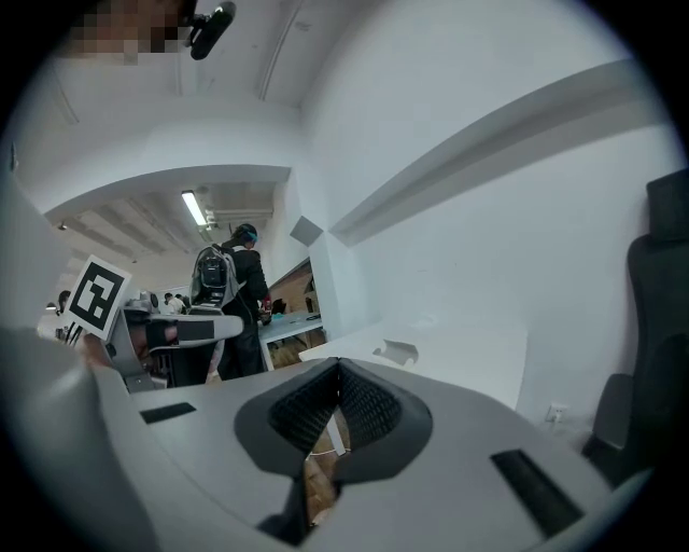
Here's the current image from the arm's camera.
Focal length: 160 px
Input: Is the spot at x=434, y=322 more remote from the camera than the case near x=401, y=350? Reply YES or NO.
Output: YES
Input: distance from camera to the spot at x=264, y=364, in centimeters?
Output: about 119cm
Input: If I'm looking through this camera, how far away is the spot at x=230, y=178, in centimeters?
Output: about 110cm
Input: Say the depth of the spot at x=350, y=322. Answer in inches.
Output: about 46in
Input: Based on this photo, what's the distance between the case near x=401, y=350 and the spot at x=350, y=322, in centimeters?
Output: about 66cm
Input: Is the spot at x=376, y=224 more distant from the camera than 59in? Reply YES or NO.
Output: NO
